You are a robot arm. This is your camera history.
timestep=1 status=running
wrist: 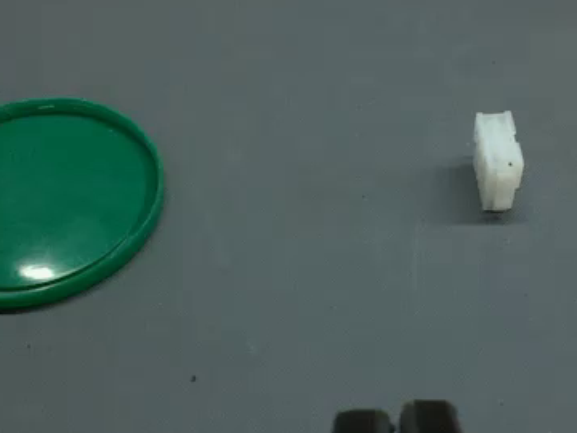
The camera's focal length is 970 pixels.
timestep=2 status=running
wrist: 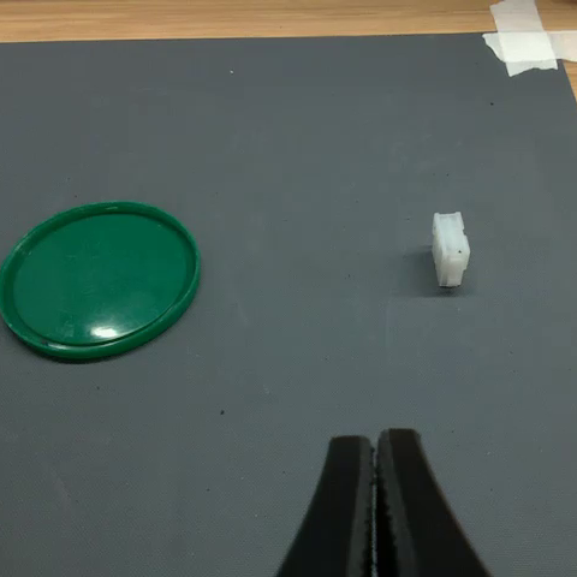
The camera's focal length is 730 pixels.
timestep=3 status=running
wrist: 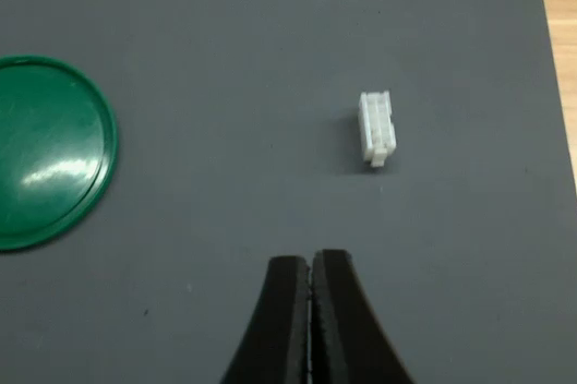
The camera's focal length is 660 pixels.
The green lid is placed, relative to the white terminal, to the left in this shot.
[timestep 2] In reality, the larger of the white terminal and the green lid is the green lid.
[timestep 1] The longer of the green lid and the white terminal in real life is the green lid.
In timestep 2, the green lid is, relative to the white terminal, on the left.
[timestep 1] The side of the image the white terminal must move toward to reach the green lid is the left.
